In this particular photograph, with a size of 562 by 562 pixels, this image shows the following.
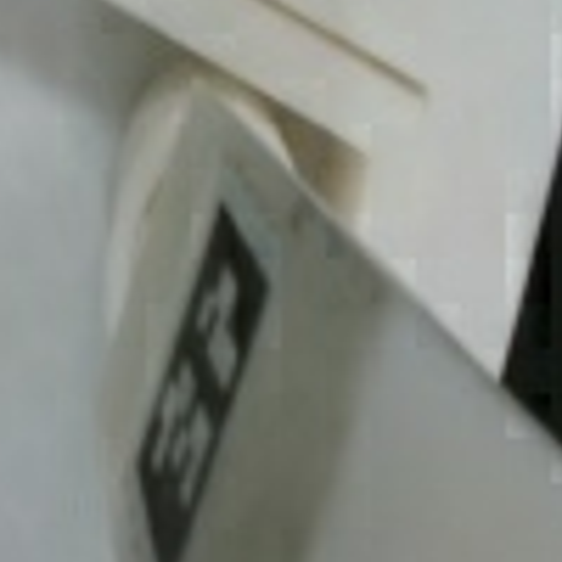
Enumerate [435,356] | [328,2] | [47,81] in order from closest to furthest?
[435,356]
[328,2]
[47,81]

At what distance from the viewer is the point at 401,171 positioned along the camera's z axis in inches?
5.59

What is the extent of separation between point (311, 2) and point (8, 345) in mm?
70

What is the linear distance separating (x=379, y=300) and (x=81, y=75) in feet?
0.35

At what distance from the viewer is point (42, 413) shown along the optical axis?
6.61 inches

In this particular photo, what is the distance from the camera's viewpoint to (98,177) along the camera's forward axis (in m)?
0.16

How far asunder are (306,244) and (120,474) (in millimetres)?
39

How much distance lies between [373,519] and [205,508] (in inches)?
0.89

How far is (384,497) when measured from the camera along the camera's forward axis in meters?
0.06

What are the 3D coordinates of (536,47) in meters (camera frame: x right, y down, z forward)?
(0.038, -0.020, 0.141)

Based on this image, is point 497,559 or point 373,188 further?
point 373,188

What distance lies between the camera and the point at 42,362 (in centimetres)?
16.6

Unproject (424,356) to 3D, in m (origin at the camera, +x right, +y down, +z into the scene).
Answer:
(0.010, 0.003, 0.063)

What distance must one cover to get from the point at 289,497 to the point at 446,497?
11mm

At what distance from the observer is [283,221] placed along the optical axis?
0.276ft

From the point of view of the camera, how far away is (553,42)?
0.14 metres

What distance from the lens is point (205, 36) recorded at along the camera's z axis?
0.445 ft

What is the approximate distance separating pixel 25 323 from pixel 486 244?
0.08 metres

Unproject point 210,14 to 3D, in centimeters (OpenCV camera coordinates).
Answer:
(-1.1, -2.3, 13.5)

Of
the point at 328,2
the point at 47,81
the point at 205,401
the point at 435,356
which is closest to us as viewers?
the point at 435,356

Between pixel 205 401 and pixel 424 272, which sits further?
pixel 424 272

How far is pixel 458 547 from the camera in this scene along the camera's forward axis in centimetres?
6.4
